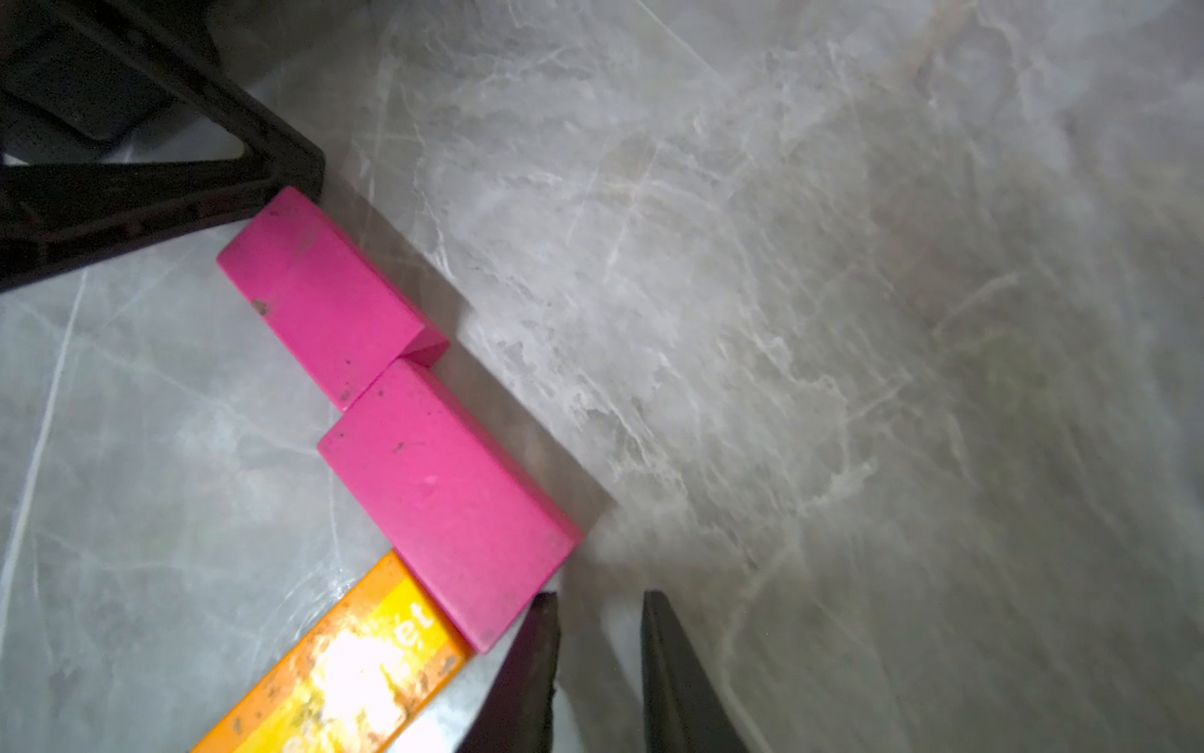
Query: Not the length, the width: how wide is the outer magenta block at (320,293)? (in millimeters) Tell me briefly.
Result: 29 millimetres, roughly.
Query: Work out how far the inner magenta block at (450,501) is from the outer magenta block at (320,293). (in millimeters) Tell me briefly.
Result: It's about 62 millimetres.
